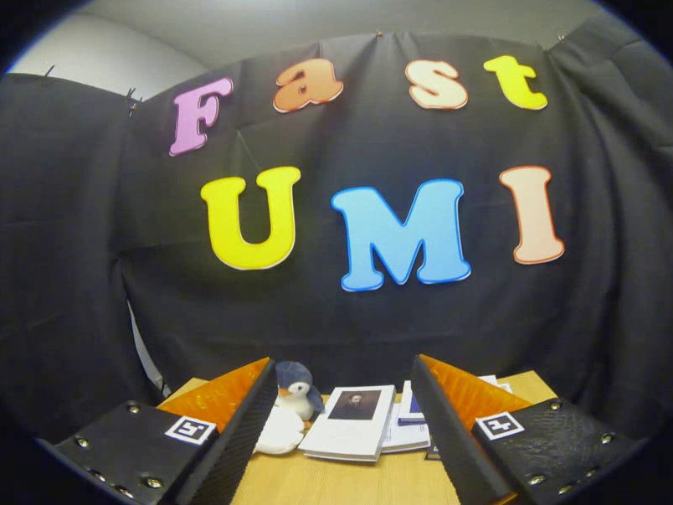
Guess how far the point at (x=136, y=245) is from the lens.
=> Around 92.2 cm.
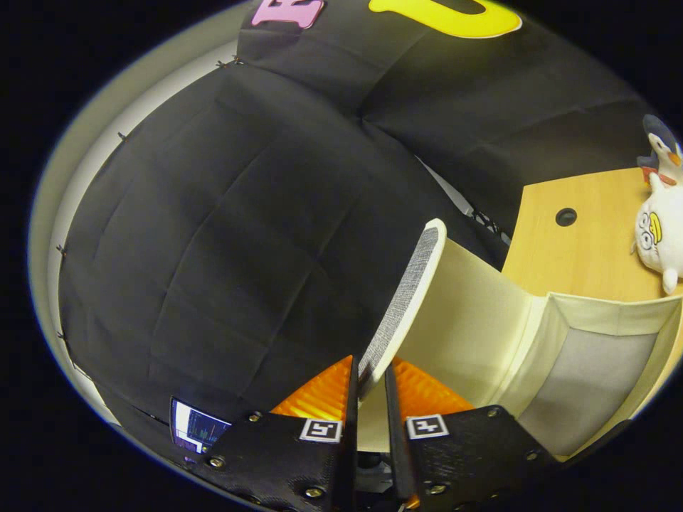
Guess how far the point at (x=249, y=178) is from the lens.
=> Around 68.6 cm.
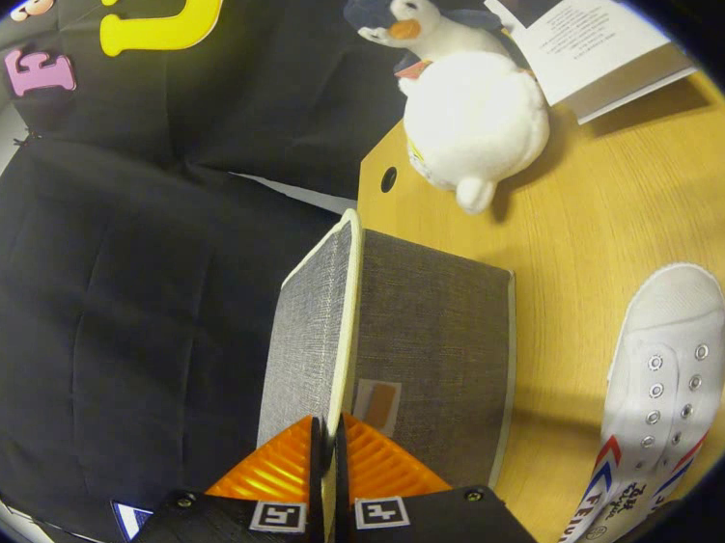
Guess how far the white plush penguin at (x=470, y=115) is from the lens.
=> Around 22.9 cm.
